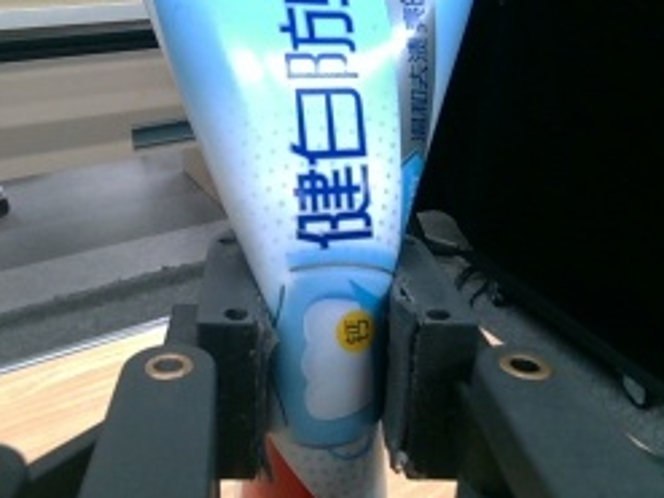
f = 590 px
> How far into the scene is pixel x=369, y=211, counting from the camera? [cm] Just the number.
8.9
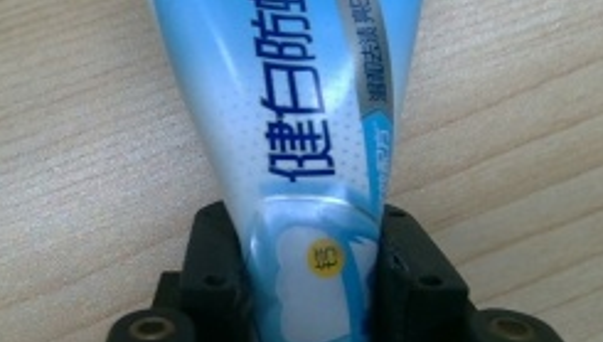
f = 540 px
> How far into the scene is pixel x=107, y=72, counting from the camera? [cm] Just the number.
12.1
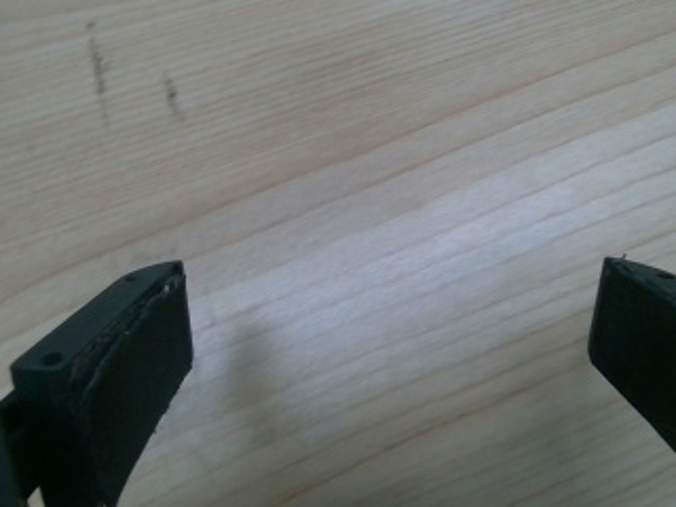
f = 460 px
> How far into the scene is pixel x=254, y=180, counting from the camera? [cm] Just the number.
13.2
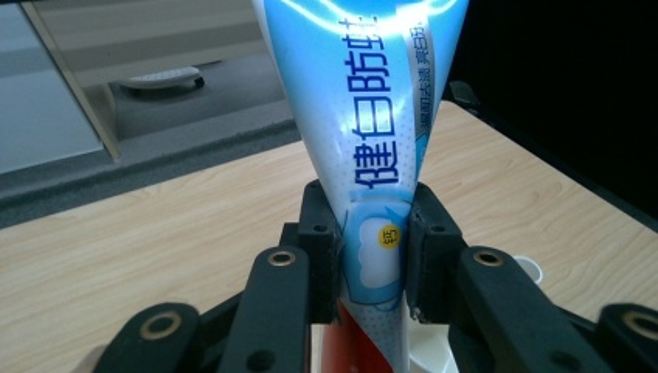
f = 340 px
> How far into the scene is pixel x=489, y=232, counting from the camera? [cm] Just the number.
37.8
